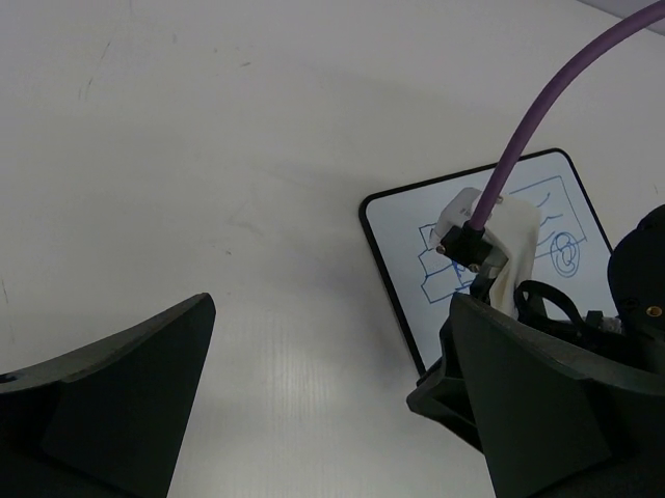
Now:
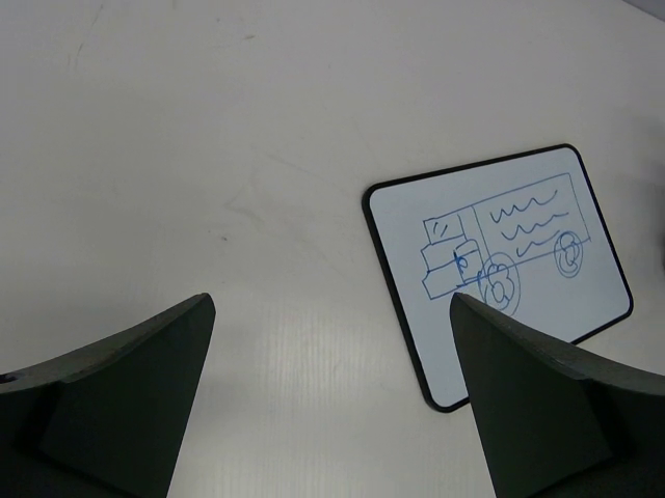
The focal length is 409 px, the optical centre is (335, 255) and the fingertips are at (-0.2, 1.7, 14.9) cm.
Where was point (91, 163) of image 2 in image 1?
[100, 188]
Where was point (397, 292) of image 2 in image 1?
[397, 296]
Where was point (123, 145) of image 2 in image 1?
[129, 171]
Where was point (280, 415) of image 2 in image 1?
[287, 422]
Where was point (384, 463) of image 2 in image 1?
[393, 465]
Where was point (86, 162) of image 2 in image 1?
[95, 187]
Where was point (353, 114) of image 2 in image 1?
[347, 131]
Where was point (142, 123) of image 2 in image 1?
[147, 150]
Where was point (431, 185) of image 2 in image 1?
[426, 193]
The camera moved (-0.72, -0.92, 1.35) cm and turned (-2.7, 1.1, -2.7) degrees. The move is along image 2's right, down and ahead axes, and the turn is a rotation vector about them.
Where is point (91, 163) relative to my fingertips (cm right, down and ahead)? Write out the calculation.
Same point in image 1: (100, 188)
Lens distortion: small
Without the rotation = (100, 188) rotated by (2.7, -1.1, 2.7) degrees = (91, 156)
Disparity in y = 156 - 163 = -7 px, too small to triangulate
Depth by eye ≈ 29.2 cm
Right of the camera ≈ -17.6 cm
Down from the camera ≈ -6.7 cm
From the fingertips = (right, down, depth) - fingertips = (-17.6, -6.7, 29.2) - (-0.2, 1.7, 14.9) = (-17.4, -8.4, 14.3) cm
Between the fingers? no
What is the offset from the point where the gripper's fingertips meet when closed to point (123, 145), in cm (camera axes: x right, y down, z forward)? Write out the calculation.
Same point in image 1: (129, 171)
Lens distortion: small
Without the rotation = (129, 171) rotated by (2.7, -1.1, 2.7) degrees = (121, 140)
Disparity in y = 140 - 145 = -5 px, too small to triangulate
Depth by eye ≈ 30.1 cm
Right of the camera ≈ -15.8 cm
Down from the camera ≈ -8.2 cm
From the fingertips = (right, down, depth) - fingertips = (-15.8, -8.2, 30.1) - (-0.2, 1.7, 14.9) = (-15.6, -9.9, 15.2) cm
Between the fingers? no
